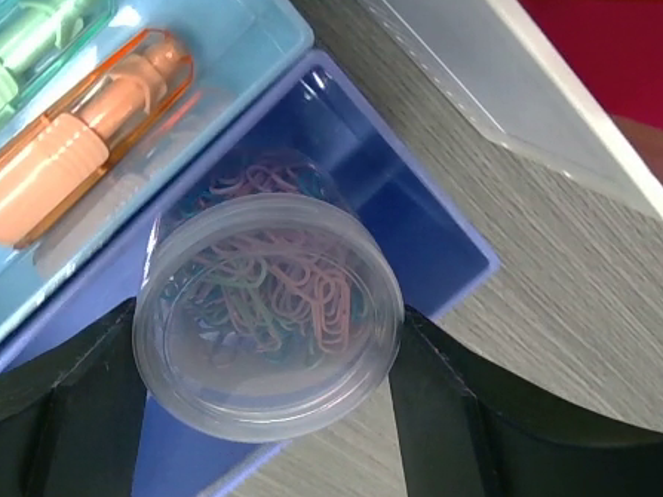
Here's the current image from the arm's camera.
- point (631, 226) depth from viewpoint: 243 mm.
- point (303, 112) depth from viewpoint: 191 mm.
- point (184, 187) depth from viewpoint: 122 mm.
